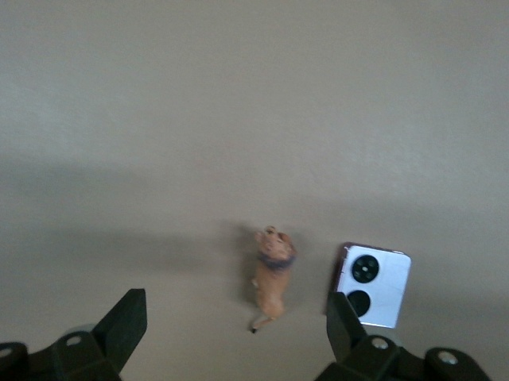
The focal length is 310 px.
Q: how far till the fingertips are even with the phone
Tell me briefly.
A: About 160 millimeters, forward only.
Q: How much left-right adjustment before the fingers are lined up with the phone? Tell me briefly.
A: Something like 132 millimeters right.
